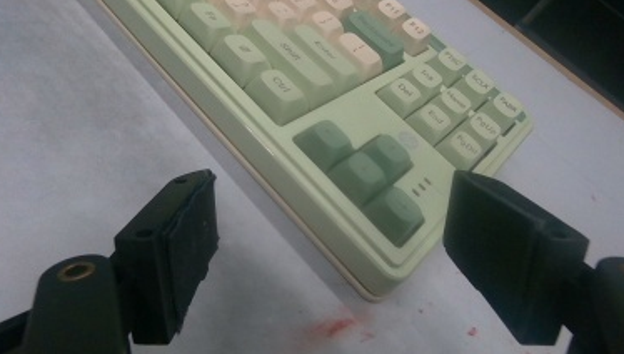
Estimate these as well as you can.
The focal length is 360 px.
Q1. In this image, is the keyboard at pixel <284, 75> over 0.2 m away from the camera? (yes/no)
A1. no

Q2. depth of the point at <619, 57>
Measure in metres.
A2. 1.268

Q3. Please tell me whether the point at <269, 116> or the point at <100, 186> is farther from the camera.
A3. point at <269, 116>

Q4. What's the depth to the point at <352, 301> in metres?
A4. 0.136

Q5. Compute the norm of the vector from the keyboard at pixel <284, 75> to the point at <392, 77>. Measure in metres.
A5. 0.064

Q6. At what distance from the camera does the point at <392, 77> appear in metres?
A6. 0.187

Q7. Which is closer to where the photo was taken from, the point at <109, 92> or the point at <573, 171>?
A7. point at <109, 92>

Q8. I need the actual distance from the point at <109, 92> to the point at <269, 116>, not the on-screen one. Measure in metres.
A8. 0.068

